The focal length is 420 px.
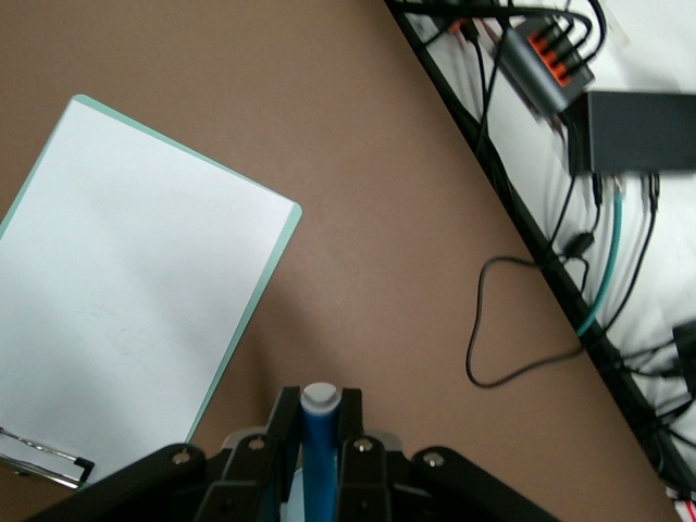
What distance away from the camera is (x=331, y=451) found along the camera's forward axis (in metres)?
0.149

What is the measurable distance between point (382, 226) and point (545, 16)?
0.235m

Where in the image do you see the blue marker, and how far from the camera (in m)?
[319, 451], 0.149 m

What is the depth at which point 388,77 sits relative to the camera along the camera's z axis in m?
0.410

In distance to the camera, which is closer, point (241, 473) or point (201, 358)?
point (241, 473)

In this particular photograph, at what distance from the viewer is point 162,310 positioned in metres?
0.372

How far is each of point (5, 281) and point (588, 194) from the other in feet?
1.841

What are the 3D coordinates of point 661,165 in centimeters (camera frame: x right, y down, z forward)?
(32.7, -10.2, 43.8)

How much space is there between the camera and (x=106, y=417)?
36.2 cm

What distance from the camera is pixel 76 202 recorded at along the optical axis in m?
0.362

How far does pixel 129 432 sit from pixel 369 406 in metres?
0.215

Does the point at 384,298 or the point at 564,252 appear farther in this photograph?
the point at 564,252

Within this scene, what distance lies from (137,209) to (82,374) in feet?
0.494

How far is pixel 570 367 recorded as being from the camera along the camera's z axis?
437 mm

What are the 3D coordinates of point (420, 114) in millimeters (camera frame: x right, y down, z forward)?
(69, -146, 415)

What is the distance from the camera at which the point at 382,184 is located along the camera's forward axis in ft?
1.337

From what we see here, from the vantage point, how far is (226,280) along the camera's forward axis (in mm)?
381

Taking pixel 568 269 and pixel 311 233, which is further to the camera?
pixel 568 269
